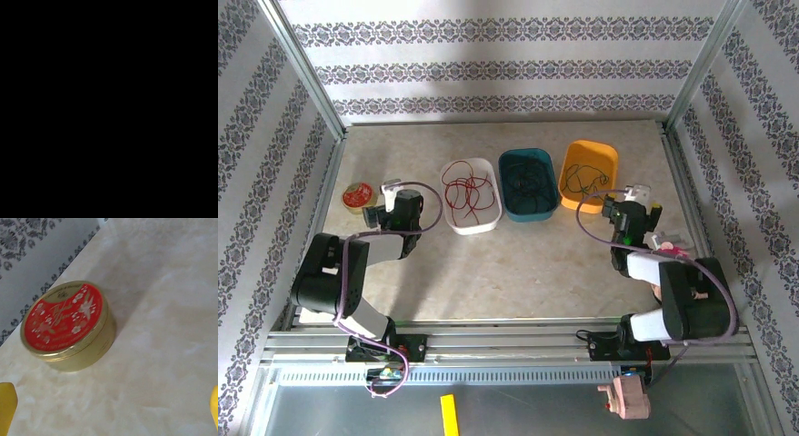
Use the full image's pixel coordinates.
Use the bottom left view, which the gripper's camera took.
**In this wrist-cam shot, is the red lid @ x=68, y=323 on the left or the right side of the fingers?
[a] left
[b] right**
a

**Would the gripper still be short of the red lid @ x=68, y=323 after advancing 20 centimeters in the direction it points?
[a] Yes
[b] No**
b

